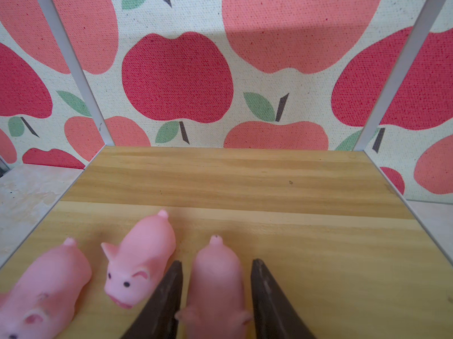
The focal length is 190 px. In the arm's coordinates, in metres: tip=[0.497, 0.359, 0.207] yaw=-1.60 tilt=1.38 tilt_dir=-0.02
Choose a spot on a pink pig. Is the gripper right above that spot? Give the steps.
Pink pig: at (137, 260)
Spot straight below the gripper: (214, 269)
Gap right in the image ≈ -0.040 m
Gap up in the image ≈ 0.006 m
Image right, in the arm's axes = (cos(yaw), sin(yaw)) = (cos(-1.60), sin(-1.60)) = (-0.029, -1.000)
Image up, in the arm's axes = (-sin(yaw), cos(yaw)) = (1.000, -0.029)
Move = gap right × image right + gap up × image up = -0.040 × (-0.029, -1.000) + 0.006 × (1.000, -0.029) = (0.007, 0.040) m
New position = tip + move = (0.497, 0.359) + (0.007, 0.040) = (0.504, 0.399) m
Distance to move = √(0.007² + 0.040²) = 0.041 m
Lined up (within 0.02 m)? 0.041 ≥ 0.02, so no
